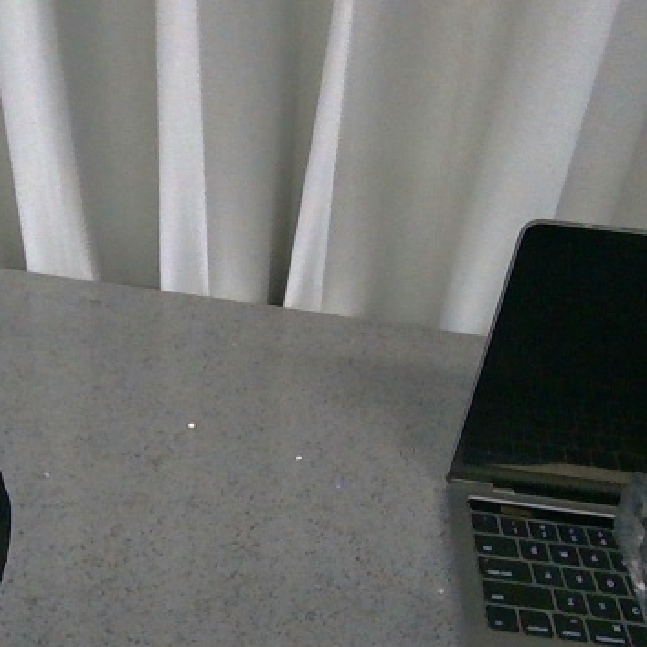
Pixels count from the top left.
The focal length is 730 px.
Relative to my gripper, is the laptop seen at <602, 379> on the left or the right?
right
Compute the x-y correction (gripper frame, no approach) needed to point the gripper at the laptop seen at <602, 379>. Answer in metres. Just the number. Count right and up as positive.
0.210, -0.166
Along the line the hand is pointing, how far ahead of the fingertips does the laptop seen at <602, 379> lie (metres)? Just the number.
0.291
